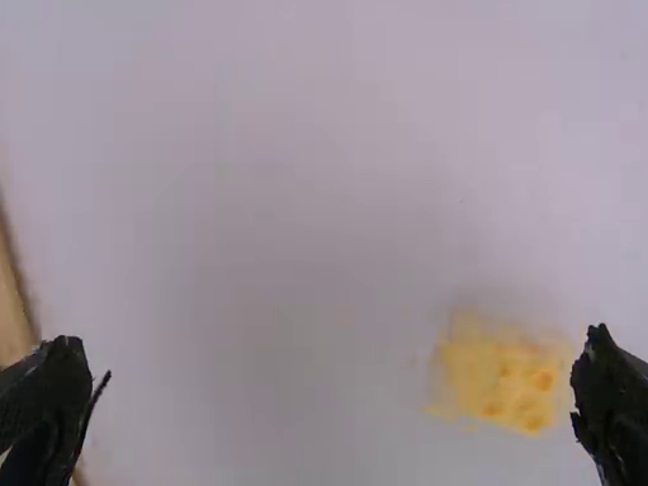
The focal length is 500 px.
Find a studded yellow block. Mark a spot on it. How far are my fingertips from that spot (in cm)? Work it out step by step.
Where the fingertips would meet: at (329, 367), depth ~ 9.5 cm
Studded yellow block: at (502, 377), depth ~ 19.8 cm
Forward = object depth - fingertip depth = 19.8 - 9.5 = 10.3 cm
Right of the fingertips ~ 7.0 cm
Down from the fingertips ~ 4.2 cm
Straight-line distance = sqrt(forward**2 + right**2 + down**2) = sqrt(10.3**2 + 7.0**2 + 4.2**2) = 13.1 cm
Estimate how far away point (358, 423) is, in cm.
23.2
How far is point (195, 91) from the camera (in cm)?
25.3
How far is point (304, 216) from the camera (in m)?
0.239
